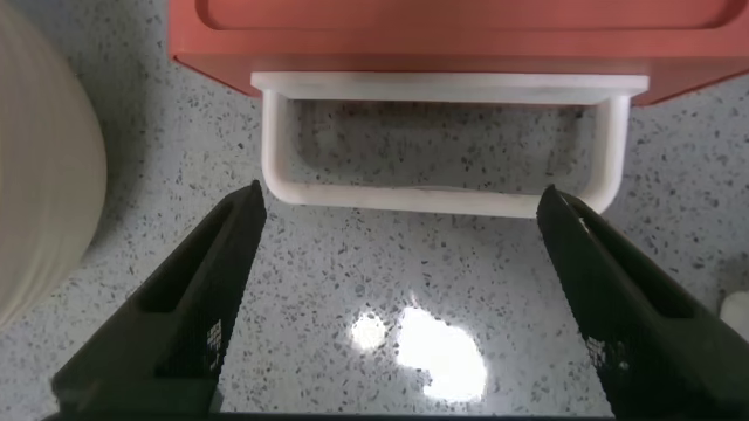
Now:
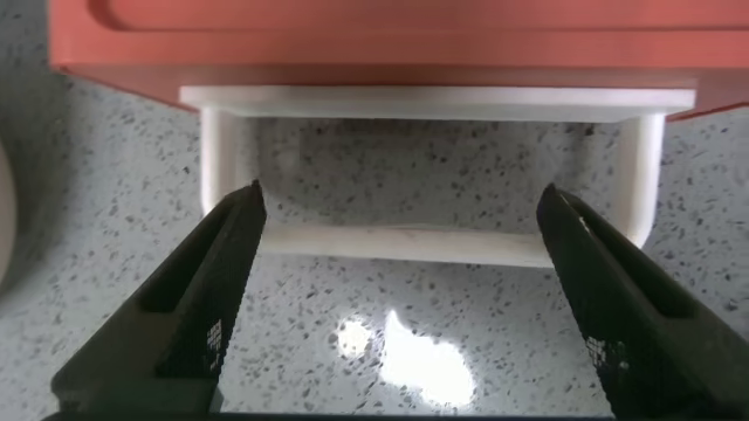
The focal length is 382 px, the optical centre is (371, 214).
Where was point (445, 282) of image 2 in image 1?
[454, 241]
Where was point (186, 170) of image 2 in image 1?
[240, 145]
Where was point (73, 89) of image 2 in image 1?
[149, 78]
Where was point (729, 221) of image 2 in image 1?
[698, 192]
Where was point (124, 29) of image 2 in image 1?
[218, 28]
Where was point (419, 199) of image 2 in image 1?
[434, 171]
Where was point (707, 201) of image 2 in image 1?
[679, 175]
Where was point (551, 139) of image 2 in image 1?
[546, 121]
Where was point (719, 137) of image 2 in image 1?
[689, 120]
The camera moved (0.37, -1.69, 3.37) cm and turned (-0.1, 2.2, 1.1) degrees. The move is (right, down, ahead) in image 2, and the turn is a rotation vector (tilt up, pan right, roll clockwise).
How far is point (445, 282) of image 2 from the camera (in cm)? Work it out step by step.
In image 1: (454, 241)
Lens distortion: small
Corrected for the turn = (454, 241) rotated by (0.1, -2.2, -1.1) degrees = (439, 239)
Parallax in y = 239 - 282 = -43 px
Pixels from centre = 239 - 214 = 25 px
Depth = (focal length * move down - pixels from centre * move ahead) / parallax = (382 * (-1.69) - 25 * 3.37) / (-43) = (-645.58 - 84.25) / (-43) = -729.83 / (-43) = 17.0 cm
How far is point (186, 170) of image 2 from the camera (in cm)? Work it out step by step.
In image 1: (240, 145)
Lens distortion: small
Corrected for the turn = (240, 145) rotated by (0.1, -2.2, -1.1) degrees = (222, 146)
Parallax in x = 222 - 186 = 36 px
Pixels from centre = 222 - 371 = -149 px
Depth = (focal length * move right - pixels from centre * move ahead) / parallax = (382 * 0.37 - (-149) * 3.37) / 36 = (141.34 - (-502.13)) / 36 = 643.47 / 36 = 17.9 cm
